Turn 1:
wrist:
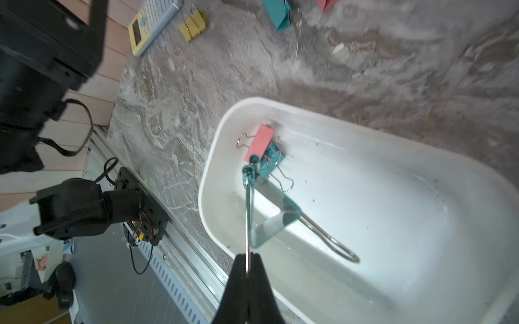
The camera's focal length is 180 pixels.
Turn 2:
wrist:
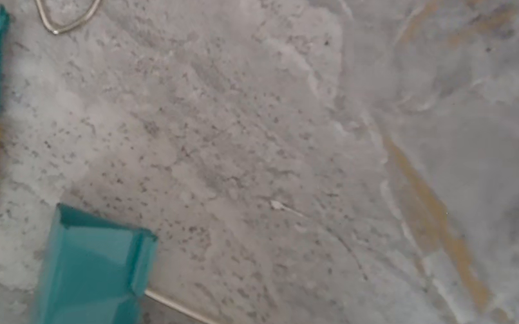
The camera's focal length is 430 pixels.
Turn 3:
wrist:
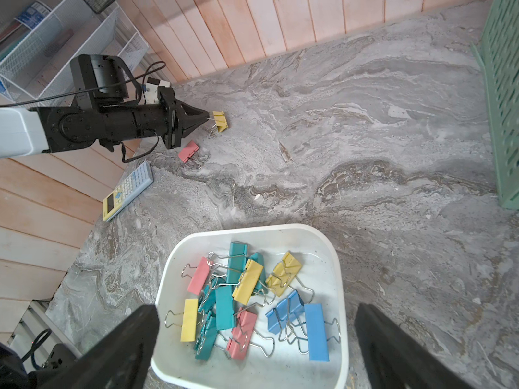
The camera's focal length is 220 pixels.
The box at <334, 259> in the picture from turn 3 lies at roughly 8.9in from the camera.
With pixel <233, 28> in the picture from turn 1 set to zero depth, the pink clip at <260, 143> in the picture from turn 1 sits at -2.5in.
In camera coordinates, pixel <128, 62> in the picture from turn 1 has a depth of 17.9in.
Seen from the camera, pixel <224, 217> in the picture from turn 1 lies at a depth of 9.8in.
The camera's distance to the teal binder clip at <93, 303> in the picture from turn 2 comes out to 3.6in.
